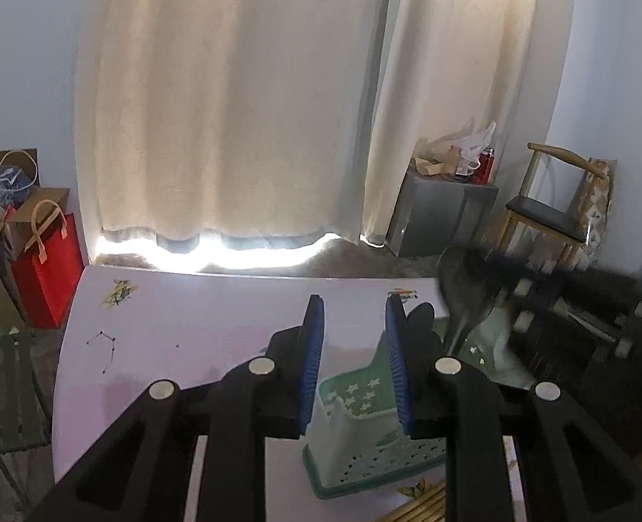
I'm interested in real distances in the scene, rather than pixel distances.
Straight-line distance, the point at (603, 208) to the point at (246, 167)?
80.5 in.
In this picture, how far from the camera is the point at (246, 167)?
52.3 in.
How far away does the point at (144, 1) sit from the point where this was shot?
33.2 in.
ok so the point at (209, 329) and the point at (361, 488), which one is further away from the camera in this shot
The point at (209, 329).
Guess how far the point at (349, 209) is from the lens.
63.4 in.
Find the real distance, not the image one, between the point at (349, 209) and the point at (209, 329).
51.1 in.
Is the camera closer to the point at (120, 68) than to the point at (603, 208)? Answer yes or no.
Yes.
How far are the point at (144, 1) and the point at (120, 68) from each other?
11.2 in.
